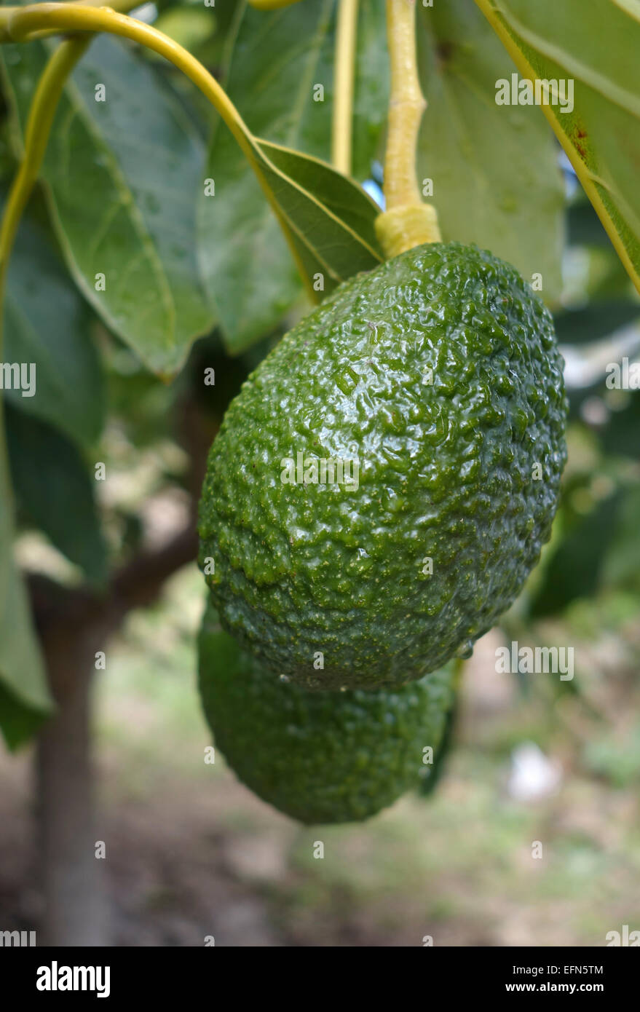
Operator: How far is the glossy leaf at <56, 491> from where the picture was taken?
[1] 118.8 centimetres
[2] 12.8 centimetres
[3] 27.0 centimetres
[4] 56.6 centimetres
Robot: [4]
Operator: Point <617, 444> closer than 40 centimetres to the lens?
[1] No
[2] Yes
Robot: [1]
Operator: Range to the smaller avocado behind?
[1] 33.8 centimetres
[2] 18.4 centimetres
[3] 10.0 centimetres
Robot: [1]
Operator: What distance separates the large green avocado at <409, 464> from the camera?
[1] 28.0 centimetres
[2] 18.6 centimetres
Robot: [1]
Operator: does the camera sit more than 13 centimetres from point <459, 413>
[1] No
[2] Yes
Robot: [2]
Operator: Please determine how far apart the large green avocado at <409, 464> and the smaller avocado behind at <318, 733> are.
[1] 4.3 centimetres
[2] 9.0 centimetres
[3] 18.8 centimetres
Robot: [2]
